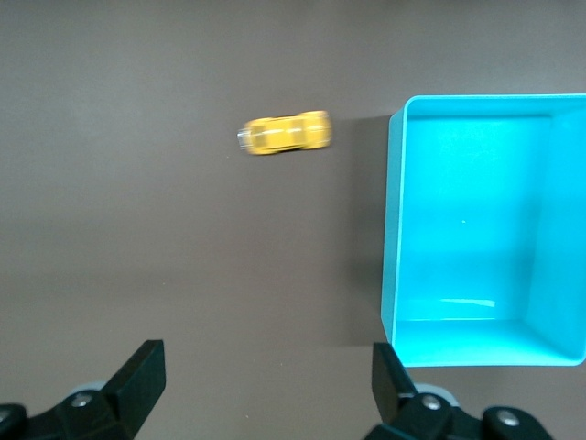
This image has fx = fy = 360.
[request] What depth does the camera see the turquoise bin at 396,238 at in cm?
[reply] About 42.5 centimeters.
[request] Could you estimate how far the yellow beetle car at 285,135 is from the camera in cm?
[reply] About 47.7 centimeters.
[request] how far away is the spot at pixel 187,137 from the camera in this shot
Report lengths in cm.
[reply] About 48.3 centimeters.
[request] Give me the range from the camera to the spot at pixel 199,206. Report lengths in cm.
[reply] About 50.3 centimeters.
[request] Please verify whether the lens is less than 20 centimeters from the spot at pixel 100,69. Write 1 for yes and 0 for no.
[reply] 0
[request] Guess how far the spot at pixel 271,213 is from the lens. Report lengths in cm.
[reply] About 50.4 centimeters.
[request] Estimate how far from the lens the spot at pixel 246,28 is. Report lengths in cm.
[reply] About 45.5 centimeters.
